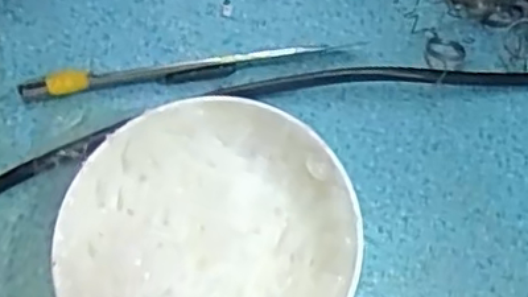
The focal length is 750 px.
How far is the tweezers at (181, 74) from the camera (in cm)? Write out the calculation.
Edges: (19, 93), (345, 48)
Actual size across the view: about 14.1 cm
Apparent size = sqrt((345 - 19)^2 + (93 - 48)^2) = 329 px
Depth = focal length * actual size / apparent size = 750 * 14.1 / 329 = 32.1 cm
